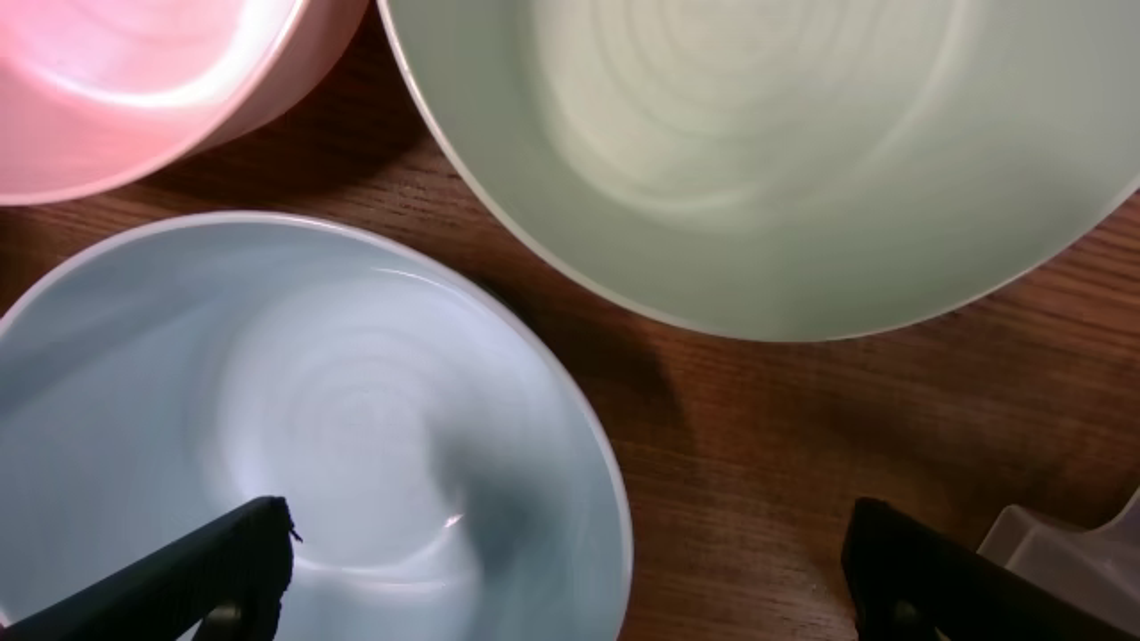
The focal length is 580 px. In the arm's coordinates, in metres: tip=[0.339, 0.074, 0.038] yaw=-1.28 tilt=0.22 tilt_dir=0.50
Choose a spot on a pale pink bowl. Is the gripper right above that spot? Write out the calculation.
Pale pink bowl: at (139, 79)
Spot straight below the gripper: (571, 468)
Error right in the picture ≈ -0.097 m
Error up in the picture ≈ 0.076 m
Picture right, in the arm's axes = (cos(yaw), sin(yaw)) = (cos(-1.28), sin(-1.28)) = (0.287, -0.958)
Picture up, in the arm's axes = (-sin(yaw), cos(yaw)) = (0.958, 0.287)
Move = error right × picture right + error up × picture up = -0.097 × (0.287, -0.958) + 0.076 × (0.958, 0.287) = (0.045, 0.115) m
Target = tip + move = (0.339, 0.074) + (0.045, 0.115) = (0.384, 0.189) m
Distance to move = √(0.045² + 0.115²) = 0.123 m
Lined up (within 0.02 m)? 0.123 ≥ 0.02, so no
